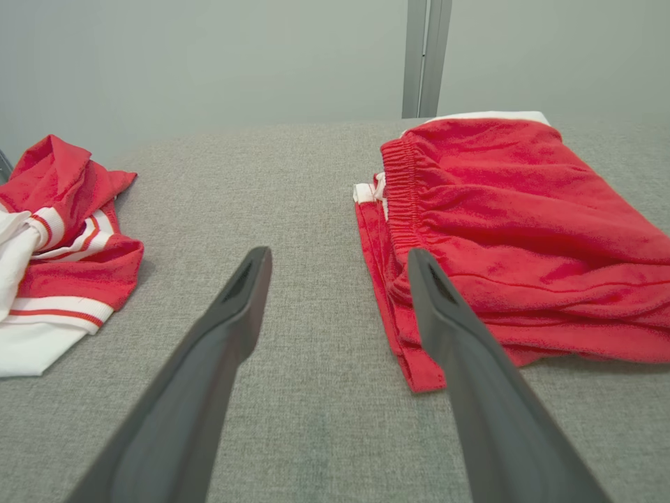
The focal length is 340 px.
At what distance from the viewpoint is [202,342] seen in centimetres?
7.1

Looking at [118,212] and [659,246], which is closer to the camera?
[659,246]

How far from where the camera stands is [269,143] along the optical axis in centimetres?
36.5

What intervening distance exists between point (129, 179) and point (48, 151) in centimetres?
7.1

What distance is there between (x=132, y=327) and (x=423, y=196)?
0.182 metres

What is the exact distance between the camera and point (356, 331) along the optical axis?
0.597 feet

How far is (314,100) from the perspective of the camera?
0.693 metres

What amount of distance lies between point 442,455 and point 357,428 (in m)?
0.036

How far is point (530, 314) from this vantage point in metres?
0.163

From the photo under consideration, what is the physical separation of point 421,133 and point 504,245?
81mm

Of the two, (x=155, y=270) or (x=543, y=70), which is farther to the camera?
(x=543, y=70)

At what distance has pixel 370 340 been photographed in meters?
0.178

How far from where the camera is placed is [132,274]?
0.210 metres

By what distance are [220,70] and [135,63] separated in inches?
6.77

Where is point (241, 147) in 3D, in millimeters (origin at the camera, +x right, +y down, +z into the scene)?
(-101, -113, 365)

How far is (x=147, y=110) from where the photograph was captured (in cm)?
71.3

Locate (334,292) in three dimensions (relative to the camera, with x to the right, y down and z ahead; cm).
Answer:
(0.0, 2.4, 20.1)

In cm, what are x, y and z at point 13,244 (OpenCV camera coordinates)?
(-19.7, -0.4, 20.0)

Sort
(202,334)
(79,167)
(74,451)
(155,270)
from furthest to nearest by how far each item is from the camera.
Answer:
(79,167), (155,270), (74,451), (202,334)

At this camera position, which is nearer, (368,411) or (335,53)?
(368,411)

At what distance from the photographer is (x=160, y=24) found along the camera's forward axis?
1.983 feet

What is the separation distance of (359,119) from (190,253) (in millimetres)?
576

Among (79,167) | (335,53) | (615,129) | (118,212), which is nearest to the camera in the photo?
(79,167)
